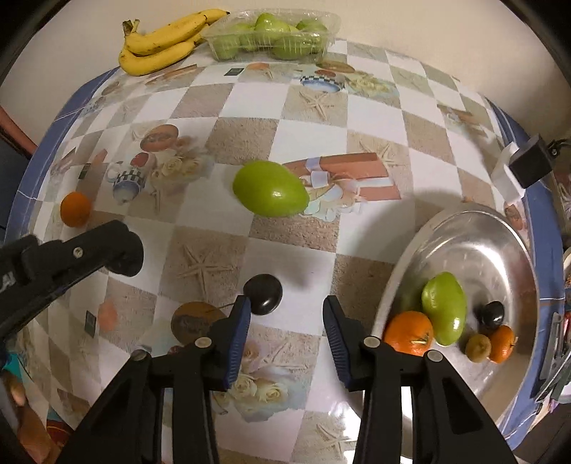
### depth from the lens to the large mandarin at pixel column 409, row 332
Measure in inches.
4.5 in

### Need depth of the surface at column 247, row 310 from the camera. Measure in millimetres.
109 mm

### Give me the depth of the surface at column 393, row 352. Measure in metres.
0.070 m

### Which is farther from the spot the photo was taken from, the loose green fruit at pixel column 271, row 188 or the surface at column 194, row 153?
the surface at column 194, row 153

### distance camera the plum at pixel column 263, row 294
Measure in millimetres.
139 mm

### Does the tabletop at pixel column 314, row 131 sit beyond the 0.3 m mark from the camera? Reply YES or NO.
NO

